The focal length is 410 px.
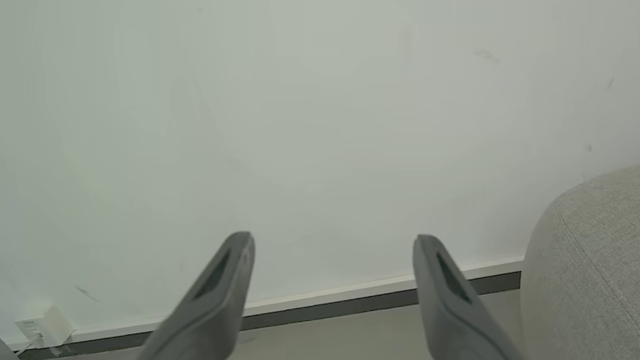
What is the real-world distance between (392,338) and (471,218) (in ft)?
0.88

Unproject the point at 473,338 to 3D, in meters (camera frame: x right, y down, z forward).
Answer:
(0.029, 0.030, 0.073)

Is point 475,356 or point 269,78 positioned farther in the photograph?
point 269,78

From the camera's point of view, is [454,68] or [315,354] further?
[315,354]

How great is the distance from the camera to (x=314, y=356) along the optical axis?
752 mm

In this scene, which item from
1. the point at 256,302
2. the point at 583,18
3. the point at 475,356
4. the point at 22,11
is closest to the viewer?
the point at 475,356

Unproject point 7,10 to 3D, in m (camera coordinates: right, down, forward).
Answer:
(-0.487, -0.264, 0.658)

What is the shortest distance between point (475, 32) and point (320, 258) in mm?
461

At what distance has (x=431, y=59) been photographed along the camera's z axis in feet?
1.94

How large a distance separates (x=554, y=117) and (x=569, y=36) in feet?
0.37

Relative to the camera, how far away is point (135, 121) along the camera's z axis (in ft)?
2.31

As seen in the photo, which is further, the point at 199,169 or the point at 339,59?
the point at 199,169

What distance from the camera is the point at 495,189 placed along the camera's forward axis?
65.7cm

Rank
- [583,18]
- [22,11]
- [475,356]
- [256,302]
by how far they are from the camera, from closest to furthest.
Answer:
1. [475,356]
2. [583,18]
3. [22,11]
4. [256,302]

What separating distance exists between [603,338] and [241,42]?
1.883ft

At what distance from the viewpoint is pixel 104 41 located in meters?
0.66

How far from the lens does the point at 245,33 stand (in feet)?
2.03

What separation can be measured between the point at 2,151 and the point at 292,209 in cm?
55.7

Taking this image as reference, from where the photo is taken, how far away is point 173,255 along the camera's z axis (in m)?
0.82

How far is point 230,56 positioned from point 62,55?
0.28m

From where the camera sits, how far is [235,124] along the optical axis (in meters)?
0.68

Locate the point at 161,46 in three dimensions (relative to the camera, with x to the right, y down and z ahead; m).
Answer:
(-0.242, -0.202, 0.646)

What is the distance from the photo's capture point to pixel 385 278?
30.27 inches
